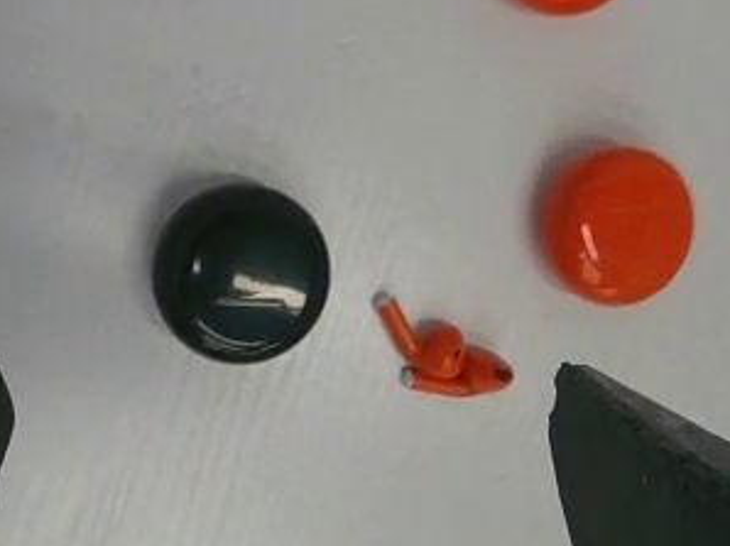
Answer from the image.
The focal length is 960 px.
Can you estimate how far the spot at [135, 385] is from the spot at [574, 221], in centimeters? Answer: About 13.6 centimeters.
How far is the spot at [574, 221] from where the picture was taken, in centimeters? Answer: Looks like 29.1 centimeters.
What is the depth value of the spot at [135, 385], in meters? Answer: About 0.264 meters from the camera.
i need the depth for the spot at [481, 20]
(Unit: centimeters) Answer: Depth: 28.7 centimeters.
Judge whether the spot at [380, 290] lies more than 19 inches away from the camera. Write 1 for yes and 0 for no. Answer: 0
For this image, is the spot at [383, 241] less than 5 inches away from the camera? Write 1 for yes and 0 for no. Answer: 0
